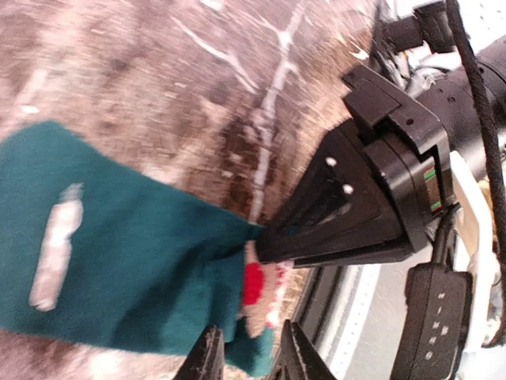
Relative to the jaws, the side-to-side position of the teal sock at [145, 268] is 4.8 centimeters left.
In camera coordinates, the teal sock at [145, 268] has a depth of 11.4 centimeters.
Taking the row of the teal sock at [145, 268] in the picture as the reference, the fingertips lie below it.
